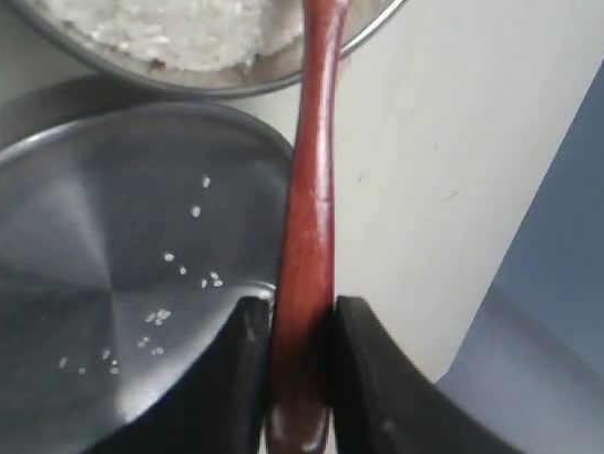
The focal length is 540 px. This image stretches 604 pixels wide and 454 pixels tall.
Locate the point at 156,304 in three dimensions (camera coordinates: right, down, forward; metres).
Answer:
(-0.071, 0.038, 0.272)

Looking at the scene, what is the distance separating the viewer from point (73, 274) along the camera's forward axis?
225mm

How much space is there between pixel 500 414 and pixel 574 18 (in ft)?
2.957

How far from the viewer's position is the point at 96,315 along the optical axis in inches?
9.79

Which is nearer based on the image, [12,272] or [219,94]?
[219,94]

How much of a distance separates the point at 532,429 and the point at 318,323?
1.113 m

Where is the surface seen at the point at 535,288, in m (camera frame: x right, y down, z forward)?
(0.424, 0.110, 1.002)

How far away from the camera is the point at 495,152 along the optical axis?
1.462 ft

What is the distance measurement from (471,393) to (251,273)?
3.168 feet

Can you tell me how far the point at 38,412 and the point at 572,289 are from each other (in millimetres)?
894

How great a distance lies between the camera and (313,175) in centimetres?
11.3

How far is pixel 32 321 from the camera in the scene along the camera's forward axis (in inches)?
8.88

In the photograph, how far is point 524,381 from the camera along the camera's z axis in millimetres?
1071

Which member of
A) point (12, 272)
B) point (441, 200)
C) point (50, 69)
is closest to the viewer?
point (50, 69)

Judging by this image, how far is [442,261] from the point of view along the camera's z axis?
1.721 ft

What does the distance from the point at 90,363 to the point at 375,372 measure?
0.214m

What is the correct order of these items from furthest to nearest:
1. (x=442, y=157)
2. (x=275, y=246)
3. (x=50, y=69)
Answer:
(x=442, y=157) > (x=275, y=246) > (x=50, y=69)

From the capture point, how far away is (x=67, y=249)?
215 mm

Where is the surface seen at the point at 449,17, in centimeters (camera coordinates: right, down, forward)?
(7.9, -11.3, 28.8)

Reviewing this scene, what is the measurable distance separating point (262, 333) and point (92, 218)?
137mm

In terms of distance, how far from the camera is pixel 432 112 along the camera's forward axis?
0.339 m

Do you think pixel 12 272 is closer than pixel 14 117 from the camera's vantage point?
No

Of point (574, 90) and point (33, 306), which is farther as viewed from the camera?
point (574, 90)
